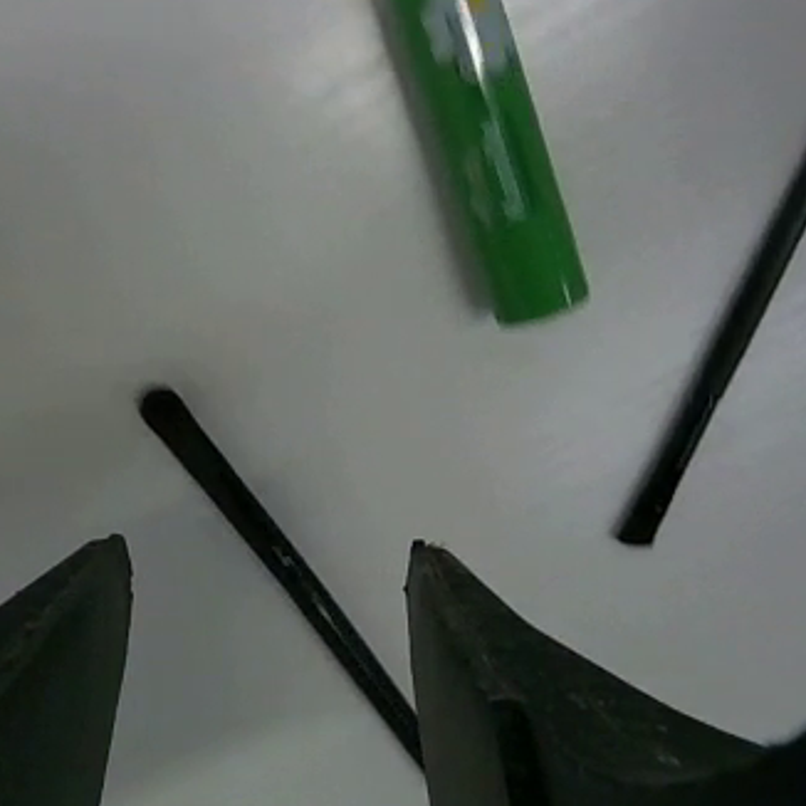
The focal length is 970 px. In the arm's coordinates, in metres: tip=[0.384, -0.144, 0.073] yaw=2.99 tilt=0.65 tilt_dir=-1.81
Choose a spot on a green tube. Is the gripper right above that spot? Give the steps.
Green tube: pixel (458, 55)
Where the gripper would land: (259, 467)
Gap right in the image ≈ 0.037 m
Gap up in the image ≈ 0.078 m
Image right, in the arm's axes = (cos(yaw), sin(yaw)) = (cos(2.99), sin(2.99)) = (-0.989, 0.151)
Image up, in the arm's axes = (-sin(yaw), cos(yaw)) = (-0.151, -0.989)
Move = gap right * image right + gap up * image up = 0.037 * (-0.989, 0.151) + 0.078 * (-0.151, -0.989) = (-0.048, -0.072) m
Target = tip + move = (0.384, -0.144) + (-0.048, -0.072) = (0.336, -0.216) m
Length of the move = sqrt((-0.048)^2 + (-0.072)^2) = 0.087 m
Lined up (within 0.02 m)? 0.087 >= 0.02, so no
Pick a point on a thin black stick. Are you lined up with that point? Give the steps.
Thin black stick: pixel (639, 525)
Where the gripper would land: (259, 467)
Gap right in the image ≈ 0.084 m
Gap up in the image ≈ -0.016 m
Image right, in the arm's axes = (cos(yaw), sin(yaw)) = (cos(2.99), sin(2.99)) = (-0.989, 0.151)
Image up, in the arm's axes = (-sin(yaw), cos(yaw)) = (-0.151, -0.989)
Move = gap right * image right + gap up * image up = 0.084 * (-0.989, 0.151) + (-0.016) * (-0.151, -0.989) = (-0.081, 0.029) m
Target = tip + move = (0.384, -0.144) + (-0.081, 0.029) = (0.303, -0.115) m
Length of the move = sqrt((-0.081)^2 + 0.029^2) = 0.086 m
Lined up (within 0.02 m)? 0.086 >= 0.02, so no
